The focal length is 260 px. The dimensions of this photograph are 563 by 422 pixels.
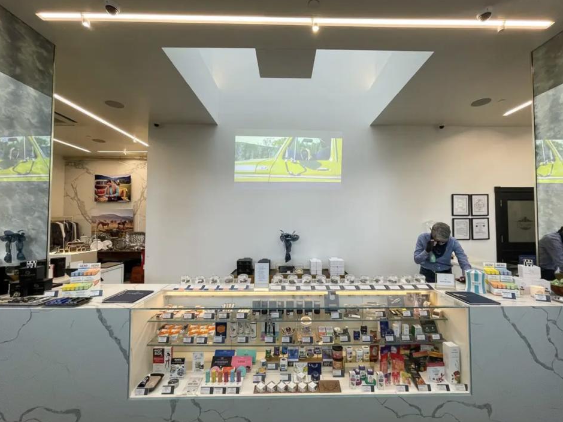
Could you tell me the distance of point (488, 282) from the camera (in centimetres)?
193

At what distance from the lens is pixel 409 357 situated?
70.4 inches

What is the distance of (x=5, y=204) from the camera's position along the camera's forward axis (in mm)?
2007

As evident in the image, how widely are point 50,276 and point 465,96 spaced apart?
486 centimetres

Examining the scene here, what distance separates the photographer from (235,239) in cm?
411

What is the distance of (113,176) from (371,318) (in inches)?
292

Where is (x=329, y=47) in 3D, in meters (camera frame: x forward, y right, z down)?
(2.40, 0.44, -1.49)

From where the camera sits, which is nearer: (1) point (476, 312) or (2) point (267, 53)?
(1) point (476, 312)

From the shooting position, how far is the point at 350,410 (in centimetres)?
152

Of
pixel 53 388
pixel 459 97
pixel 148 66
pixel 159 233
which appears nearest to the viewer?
pixel 53 388

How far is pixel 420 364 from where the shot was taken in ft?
5.85

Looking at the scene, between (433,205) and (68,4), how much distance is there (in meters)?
4.78

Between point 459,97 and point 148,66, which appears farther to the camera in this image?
point 459,97

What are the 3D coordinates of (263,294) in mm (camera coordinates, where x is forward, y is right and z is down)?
(1849, -130, 595)

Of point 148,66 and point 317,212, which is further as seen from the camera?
point 317,212

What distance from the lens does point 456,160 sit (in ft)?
13.8

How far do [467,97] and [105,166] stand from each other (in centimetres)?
793

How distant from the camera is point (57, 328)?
1.50 m

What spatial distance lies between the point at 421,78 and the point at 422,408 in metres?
2.92

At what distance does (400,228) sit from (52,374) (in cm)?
422

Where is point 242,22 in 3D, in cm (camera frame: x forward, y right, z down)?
(204, -31, -147)

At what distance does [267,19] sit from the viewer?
2.03 meters

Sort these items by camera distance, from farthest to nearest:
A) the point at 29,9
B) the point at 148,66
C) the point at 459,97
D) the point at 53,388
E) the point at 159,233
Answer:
1. the point at 159,233
2. the point at 459,97
3. the point at 148,66
4. the point at 29,9
5. the point at 53,388
